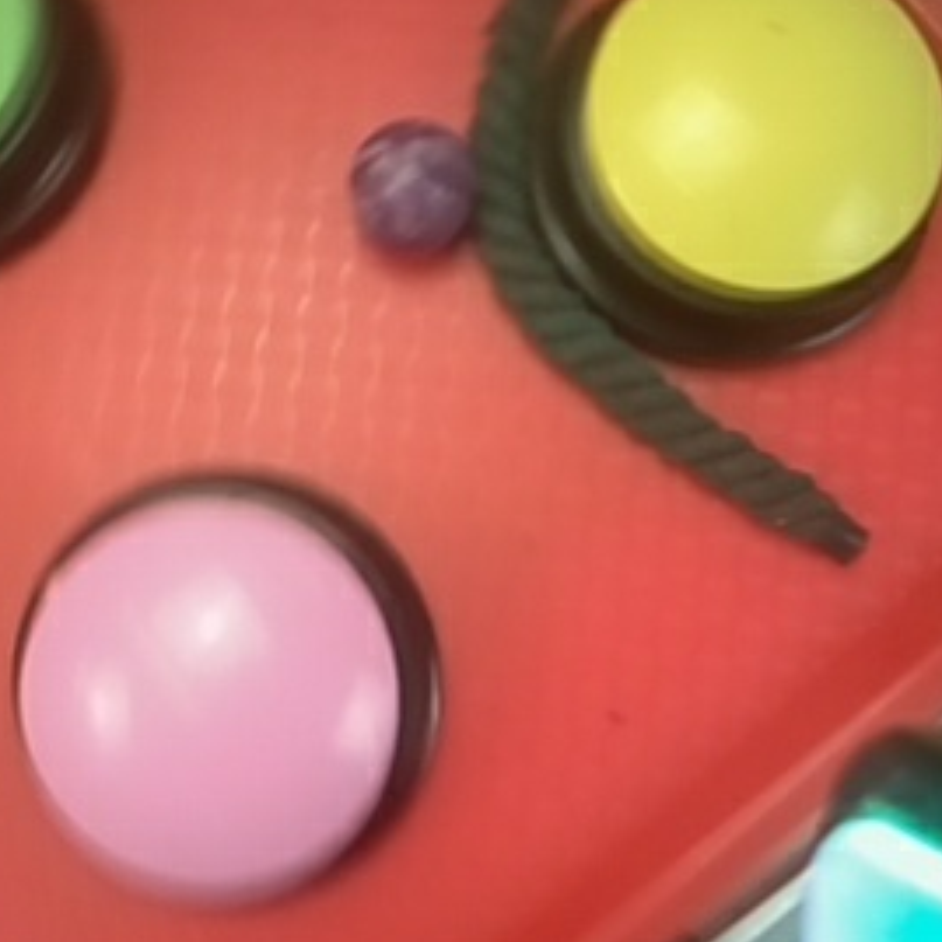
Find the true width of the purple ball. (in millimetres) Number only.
25

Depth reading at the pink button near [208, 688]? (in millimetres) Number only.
215

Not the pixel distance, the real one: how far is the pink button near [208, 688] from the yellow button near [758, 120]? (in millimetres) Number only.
148

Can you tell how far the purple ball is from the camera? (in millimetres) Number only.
235

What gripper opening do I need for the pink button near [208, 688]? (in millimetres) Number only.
72

